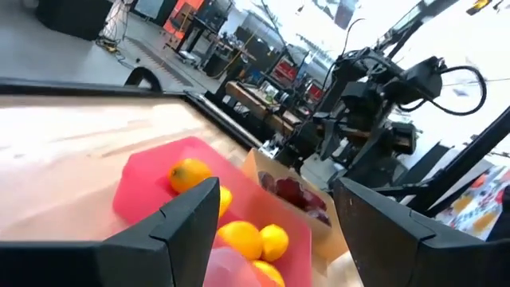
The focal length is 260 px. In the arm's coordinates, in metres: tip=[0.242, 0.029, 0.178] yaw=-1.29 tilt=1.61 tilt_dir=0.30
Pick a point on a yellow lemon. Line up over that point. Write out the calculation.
Yellow lemon: at (275, 237)
Where the gripper would land: below the image
Error right in the image ≈ 0.126 m
Error up in the image ≈ 0.225 m
Image right, in the arm's axes = (cos(yaw), sin(yaw)) = (cos(-1.29), sin(-1.29)) = (0.277, -0.961)
Image up, in the arm's axes = (-sin(yaw), cos(yaw)) = (0.961, 0.277)
Move = error right × image right + error up × image up = 0.126 × (0.277, -0.961) + 0.225 × (0.961, 0.277) = (0.251, -0.059) m
Target = tip + move = (0.242, 0.029) + (0.251, -0.059) = (0.493, -0.030) m
Distance to move = √(0.251² + (-0.059)²) = 0.258 m
Lined up already (within 0.02 m)? 0.258 ≥ 0.02, so no
